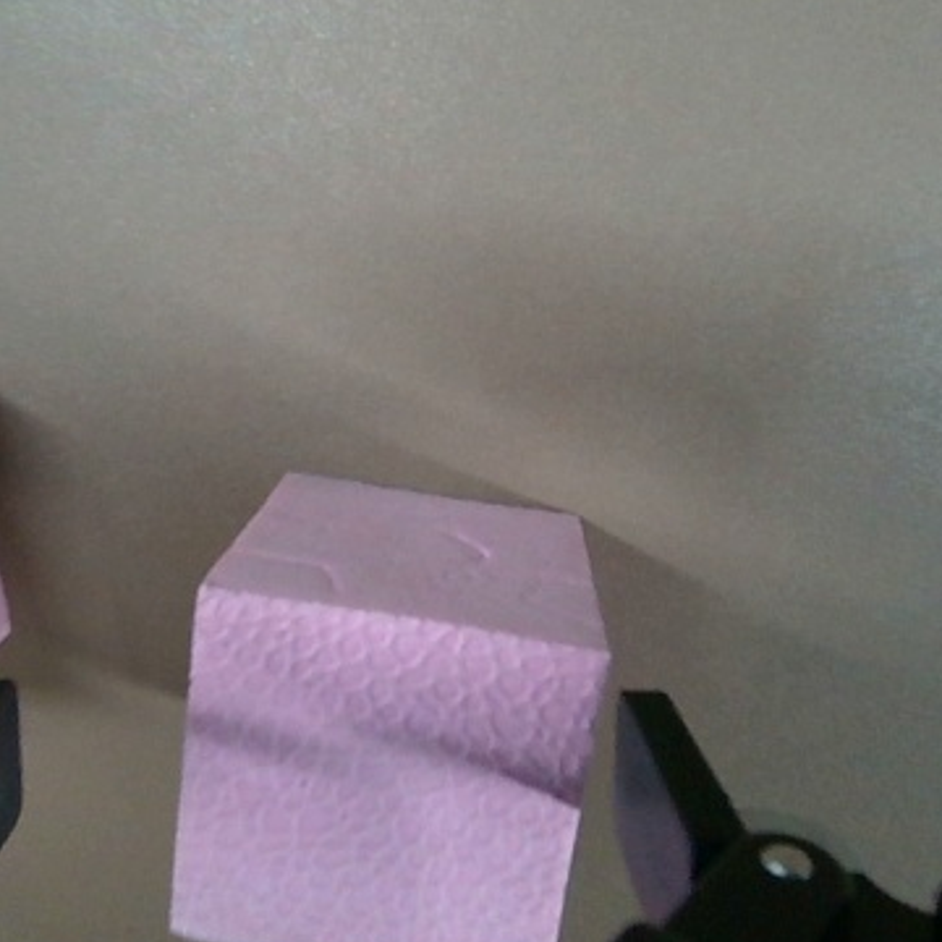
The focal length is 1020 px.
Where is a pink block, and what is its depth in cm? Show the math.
Position in the image: (401, 647)
Edges: (190, 702), (586, 761)
Apparent size = √((586 - 190)² + (761 - 702)²) = 400 px
Real size ≈ 5.9 cm
Depth = focal length × real size / apparent size = 1020 × 5.9 / 400 = 15.0 cm
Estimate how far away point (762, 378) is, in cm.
19.3
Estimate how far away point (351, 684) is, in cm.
14.8
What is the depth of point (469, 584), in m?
0.160
